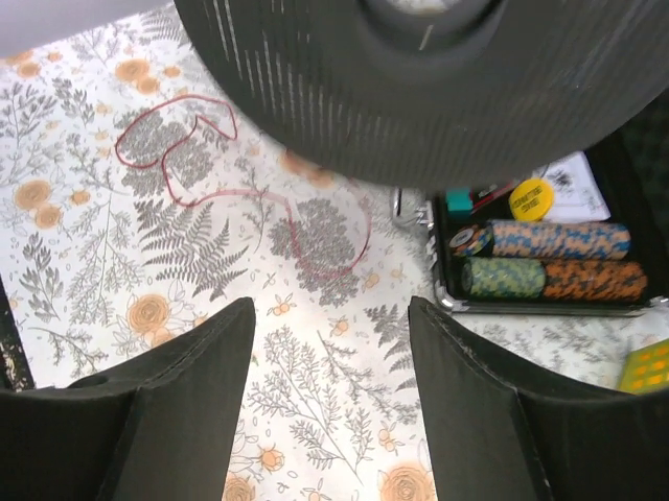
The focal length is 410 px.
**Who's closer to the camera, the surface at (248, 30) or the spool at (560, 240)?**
The surface at (248, 30) is closer.

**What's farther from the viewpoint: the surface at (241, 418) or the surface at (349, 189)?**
The surface at (349, 189), it's more distant.

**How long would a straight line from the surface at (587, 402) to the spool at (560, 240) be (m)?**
It's about 0.407 m.

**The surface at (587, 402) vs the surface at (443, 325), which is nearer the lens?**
The closer one is the surface at (587, 402).

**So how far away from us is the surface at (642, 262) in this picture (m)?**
It's 0.400 m away.

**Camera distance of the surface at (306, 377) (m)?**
Close to 0.381 m.

